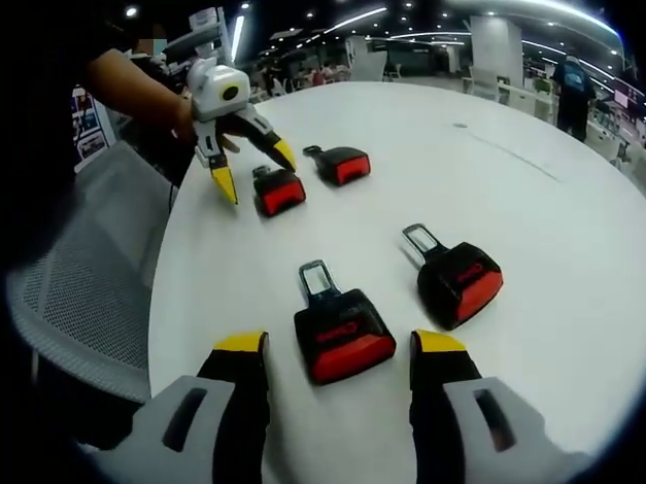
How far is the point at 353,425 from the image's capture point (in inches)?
3.67

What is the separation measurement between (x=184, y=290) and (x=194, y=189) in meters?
0.291

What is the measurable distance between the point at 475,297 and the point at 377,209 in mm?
140

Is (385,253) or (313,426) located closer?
(313,426)

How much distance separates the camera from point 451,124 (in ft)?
1.317

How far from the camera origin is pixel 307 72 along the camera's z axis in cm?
399.1

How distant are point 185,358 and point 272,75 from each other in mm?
5674

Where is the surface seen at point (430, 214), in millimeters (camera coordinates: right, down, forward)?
(109, -28, 203)

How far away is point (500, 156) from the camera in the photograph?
0.881ft

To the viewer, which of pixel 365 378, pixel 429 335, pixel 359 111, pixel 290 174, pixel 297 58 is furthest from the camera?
pixel 297 58

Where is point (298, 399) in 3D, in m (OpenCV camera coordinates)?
(-0.017, 0.099, 0.111)

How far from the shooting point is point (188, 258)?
9.27 inches

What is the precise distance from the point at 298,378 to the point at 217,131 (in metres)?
0.306

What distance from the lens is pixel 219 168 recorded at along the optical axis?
0.777 feet

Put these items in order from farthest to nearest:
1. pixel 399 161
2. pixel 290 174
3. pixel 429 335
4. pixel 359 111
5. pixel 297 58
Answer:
pixel 297 58 → pixel 359 111 → pixel 399 161 → pixel 290 174 → pixel 429 335

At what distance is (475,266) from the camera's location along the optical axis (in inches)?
4.71

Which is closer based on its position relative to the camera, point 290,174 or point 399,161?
point 290,174

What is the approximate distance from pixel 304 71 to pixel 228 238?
5.610 m

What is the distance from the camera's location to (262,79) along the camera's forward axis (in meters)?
3.932

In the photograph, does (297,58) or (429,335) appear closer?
(429,335)

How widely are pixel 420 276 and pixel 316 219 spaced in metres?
0.128

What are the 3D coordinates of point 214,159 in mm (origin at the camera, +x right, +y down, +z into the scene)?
(-136, -103, 235)

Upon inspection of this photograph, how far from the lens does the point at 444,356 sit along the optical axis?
7.1cm
